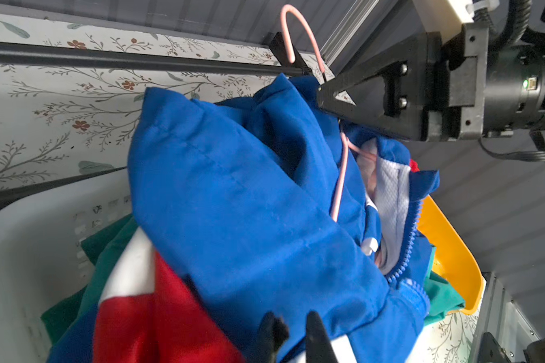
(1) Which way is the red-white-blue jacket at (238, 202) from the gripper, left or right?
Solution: left
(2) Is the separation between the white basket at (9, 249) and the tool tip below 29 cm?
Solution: Yes.
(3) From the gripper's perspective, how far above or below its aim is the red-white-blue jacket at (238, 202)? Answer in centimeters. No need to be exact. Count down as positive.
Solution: -2
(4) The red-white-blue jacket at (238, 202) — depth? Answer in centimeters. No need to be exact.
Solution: 12
